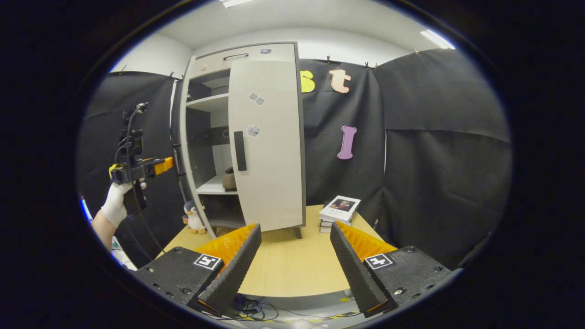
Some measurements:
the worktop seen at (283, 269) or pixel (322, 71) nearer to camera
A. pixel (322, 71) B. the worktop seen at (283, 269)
B
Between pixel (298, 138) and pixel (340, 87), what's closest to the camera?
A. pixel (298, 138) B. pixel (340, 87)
A
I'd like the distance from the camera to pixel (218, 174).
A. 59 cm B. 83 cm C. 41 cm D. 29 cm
B
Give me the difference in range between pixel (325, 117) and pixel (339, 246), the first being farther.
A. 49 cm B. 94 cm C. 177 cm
B
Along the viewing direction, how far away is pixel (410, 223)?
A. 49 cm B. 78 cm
B
